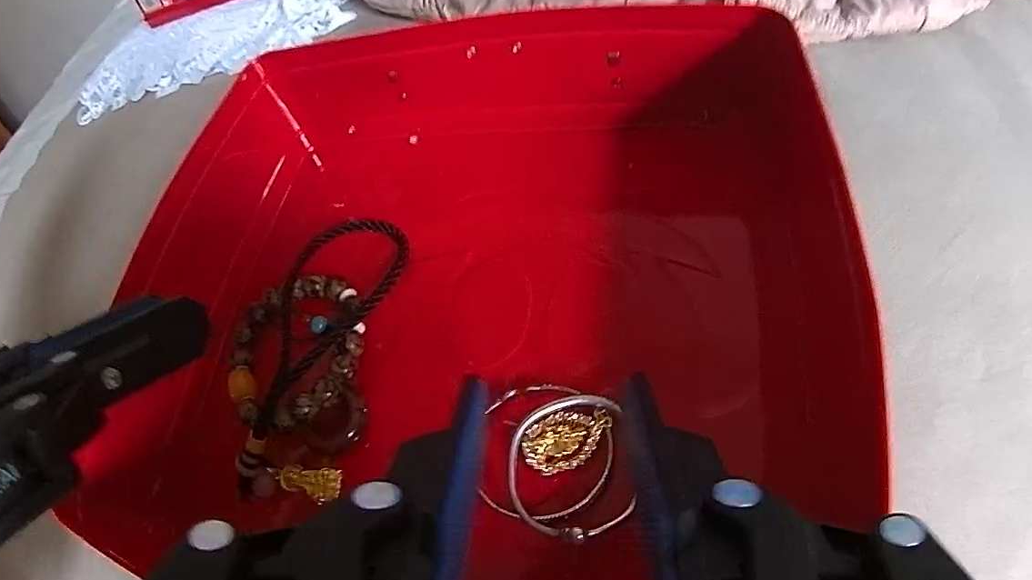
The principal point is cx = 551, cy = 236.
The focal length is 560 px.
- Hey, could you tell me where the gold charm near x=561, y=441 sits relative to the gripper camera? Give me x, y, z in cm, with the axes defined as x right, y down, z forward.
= (0.3, 6.4, 17.7)
